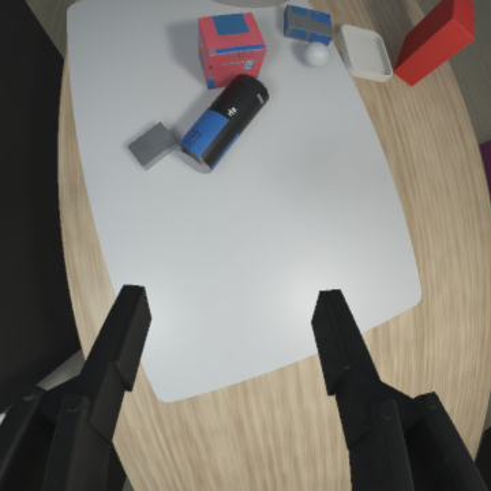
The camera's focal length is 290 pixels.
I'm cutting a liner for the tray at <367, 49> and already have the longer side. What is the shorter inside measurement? About 8 cm.
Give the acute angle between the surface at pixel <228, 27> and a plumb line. About 90 deg.
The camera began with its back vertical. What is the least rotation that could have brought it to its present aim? About 82 deg.
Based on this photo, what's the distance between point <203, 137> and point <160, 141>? About 7 cm.
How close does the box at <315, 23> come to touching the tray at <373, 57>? About 2 cm.
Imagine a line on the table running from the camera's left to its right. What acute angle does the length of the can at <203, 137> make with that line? About 55 deg.
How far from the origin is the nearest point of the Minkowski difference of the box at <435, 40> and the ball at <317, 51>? About 14 cm.
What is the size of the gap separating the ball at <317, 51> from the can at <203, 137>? About 10 cm.
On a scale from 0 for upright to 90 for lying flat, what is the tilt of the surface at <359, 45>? About 90 deg.
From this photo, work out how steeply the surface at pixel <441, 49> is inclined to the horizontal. About 90 deg.
